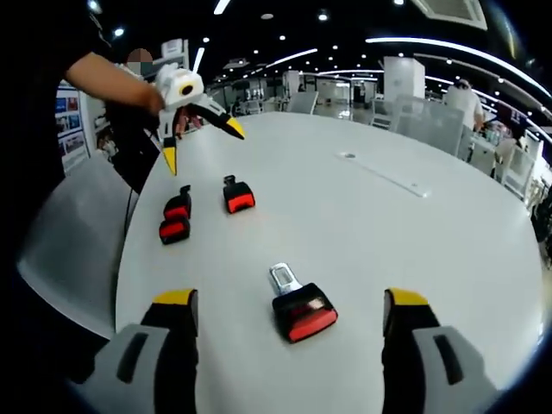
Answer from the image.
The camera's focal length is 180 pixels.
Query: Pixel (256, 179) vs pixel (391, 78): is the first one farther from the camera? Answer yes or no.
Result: No.
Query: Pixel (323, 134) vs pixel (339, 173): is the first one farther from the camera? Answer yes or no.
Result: Yes.
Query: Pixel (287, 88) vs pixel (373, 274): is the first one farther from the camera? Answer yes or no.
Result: Yes.
